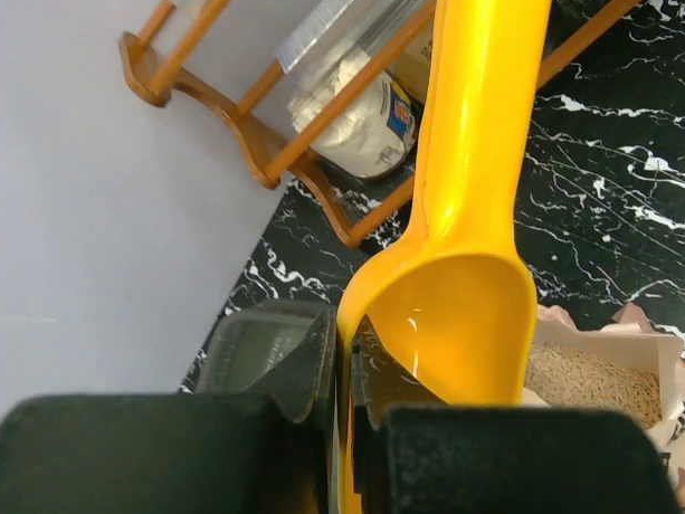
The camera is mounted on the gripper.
Input: how far away is the point at (631, 114) from the point at (155, 324)
1. 0.659 metres 2. 0.196 metres 3. 0.359 metres
Output: 1
Input: Which of the point at (201, 28) and the point at (257, 286) is at the greater distance from the camera?
1. the point at (201, 28) 2. the point at (257, 286)
Output: 2
Input: Could you tell me how far apart the point at (201, 28) and the point at (550, 212) really are?
1. 0.240 metres 2. 0.375 metres 3. 0.154 metres
Output: 2
Input: How far from the camera would you say the point at (631, 114) is?
1. 0.423 metres 2. 0.228 metres
Output: 1
